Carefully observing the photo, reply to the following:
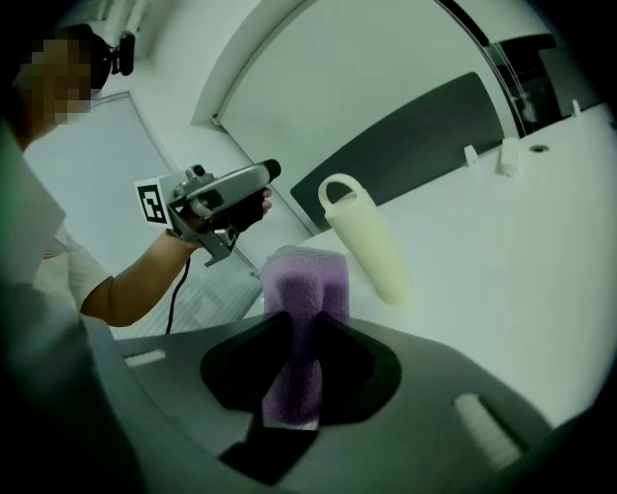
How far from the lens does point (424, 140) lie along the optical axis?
307 millimetres

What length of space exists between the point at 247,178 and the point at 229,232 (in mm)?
89

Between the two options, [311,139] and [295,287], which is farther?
[311,139]

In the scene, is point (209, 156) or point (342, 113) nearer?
point (342, 113)

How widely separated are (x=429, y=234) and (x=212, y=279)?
28.58 inches

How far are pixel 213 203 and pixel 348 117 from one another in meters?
0.660

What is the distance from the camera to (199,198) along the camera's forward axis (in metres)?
0.141

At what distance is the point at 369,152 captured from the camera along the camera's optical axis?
402mm

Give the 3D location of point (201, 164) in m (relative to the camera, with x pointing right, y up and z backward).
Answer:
(-0.551, 0.416, -0.615)

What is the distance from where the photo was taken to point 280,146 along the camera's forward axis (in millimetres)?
679

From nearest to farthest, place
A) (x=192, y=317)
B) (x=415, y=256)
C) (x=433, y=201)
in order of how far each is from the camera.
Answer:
(x=415, y=256) → (x=433, y=201) → (x=192, y=317)

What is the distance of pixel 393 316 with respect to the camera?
192 mm

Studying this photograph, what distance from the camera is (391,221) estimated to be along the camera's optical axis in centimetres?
38.4

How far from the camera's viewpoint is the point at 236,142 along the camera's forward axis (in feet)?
2.700

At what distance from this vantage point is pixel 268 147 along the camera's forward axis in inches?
27.69

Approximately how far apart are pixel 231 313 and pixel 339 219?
0.595 metres

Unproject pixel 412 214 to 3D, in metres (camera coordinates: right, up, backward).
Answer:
(0.284, 0.078, -0.339)

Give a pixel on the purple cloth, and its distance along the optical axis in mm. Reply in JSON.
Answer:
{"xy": [301, 285], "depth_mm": 104}
